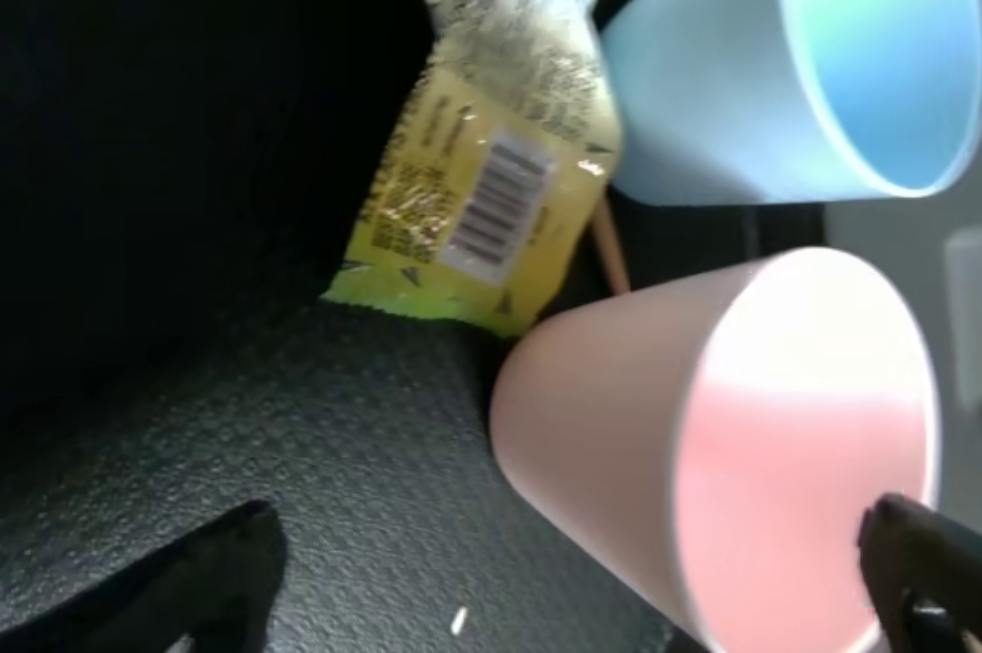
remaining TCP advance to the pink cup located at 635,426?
Something like 1.1cm.
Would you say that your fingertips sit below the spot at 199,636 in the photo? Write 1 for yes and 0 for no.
0.
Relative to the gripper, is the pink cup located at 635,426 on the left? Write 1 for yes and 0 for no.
0
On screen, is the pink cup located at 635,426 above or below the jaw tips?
The pink cup located at 635,426 appears above the jaw tips in the 2D image.
